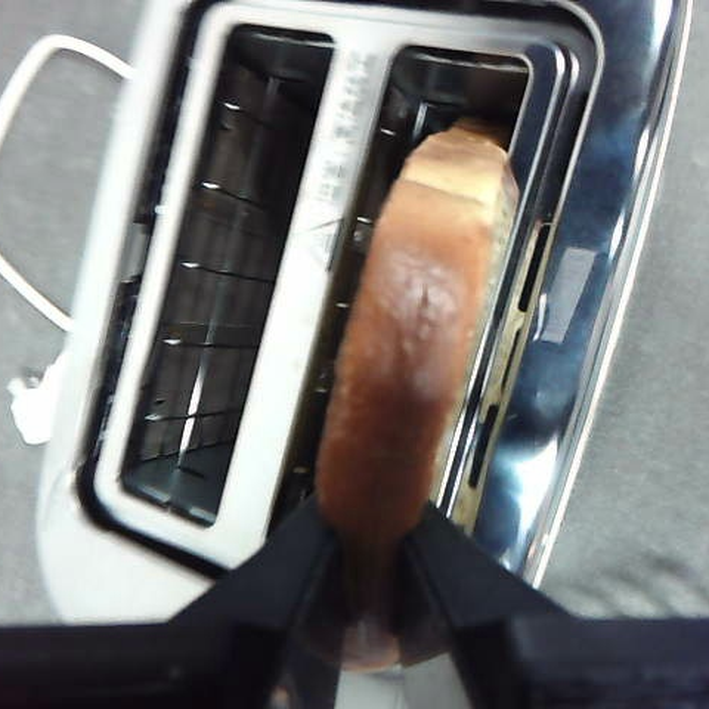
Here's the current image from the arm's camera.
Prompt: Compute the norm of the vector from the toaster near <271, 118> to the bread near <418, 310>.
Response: 16.3 cm

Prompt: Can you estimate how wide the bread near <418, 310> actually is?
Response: 1.8 cm

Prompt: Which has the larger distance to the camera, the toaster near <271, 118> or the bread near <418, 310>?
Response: The toaster

